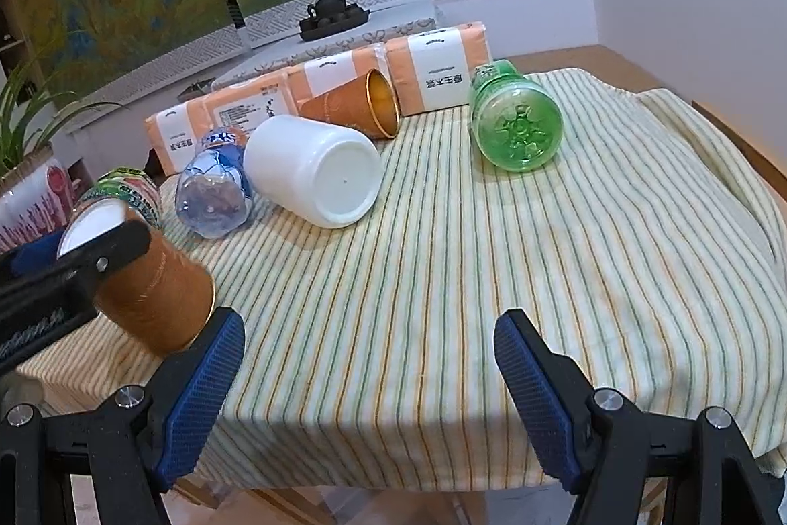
Prompt: Would the claim 'the green bottle seen at x=516, y=124 sits to the left of the cup from the camera's view' be accurate?
Response: no

Prompt: If every pixel's x is replaced by image width minus x, does the cup then sit to the right or left of the green bottle seen at x=516, y=124?
Response: right

